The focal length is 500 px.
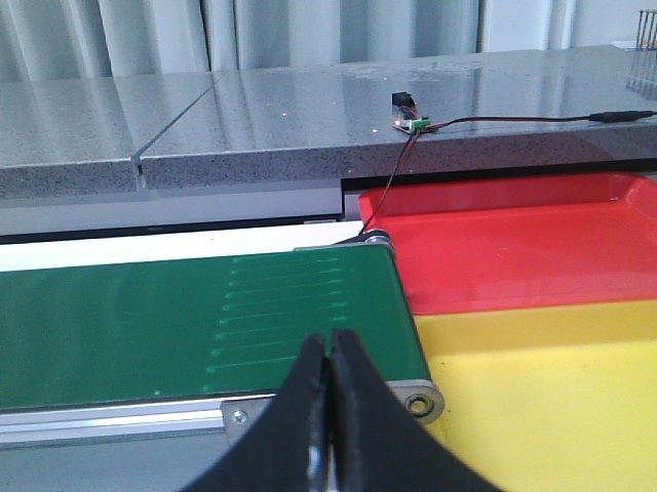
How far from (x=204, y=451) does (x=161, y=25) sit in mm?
1029

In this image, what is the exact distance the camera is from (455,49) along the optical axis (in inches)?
44.53

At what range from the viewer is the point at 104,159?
0.56 metres

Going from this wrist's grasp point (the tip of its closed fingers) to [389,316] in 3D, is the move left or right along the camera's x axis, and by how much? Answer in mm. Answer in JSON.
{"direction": "right", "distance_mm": 37}

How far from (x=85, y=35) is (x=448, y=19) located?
784mm

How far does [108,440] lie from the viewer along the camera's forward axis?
0.895 ft

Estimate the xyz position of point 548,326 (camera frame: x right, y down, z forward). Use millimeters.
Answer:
(164, 68, 373)

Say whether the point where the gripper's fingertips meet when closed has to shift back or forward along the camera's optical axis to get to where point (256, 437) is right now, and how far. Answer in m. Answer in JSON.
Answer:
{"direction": "back", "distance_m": 0.043}

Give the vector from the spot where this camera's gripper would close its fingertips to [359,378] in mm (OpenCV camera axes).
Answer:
(3, -6, -27)

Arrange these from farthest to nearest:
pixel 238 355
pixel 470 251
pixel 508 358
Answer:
pixel 470 251, pixel 508 358, pixel 238 355

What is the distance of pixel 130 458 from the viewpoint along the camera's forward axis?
28.0 cm

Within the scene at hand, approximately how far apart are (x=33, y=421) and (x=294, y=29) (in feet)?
3.38

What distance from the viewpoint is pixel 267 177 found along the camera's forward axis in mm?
565

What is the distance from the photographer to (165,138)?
0.62 metres

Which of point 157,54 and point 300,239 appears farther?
point 157,54

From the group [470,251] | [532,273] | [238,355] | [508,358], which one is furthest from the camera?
[470,251]

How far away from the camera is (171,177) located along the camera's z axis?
56.1cm

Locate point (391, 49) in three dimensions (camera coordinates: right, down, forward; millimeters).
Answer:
(150, -416, 1144)

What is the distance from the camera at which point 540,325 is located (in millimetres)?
373

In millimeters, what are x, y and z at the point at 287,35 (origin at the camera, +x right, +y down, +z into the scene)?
(-83, -446, 1138)

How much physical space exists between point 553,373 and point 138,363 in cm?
27.4

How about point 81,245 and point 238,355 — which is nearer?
point 238,355

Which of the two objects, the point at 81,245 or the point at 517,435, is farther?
the point at 81,245

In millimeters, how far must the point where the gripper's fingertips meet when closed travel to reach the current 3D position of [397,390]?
155

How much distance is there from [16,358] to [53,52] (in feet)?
3.45

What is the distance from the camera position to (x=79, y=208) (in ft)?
1.93

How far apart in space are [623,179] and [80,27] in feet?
3.50
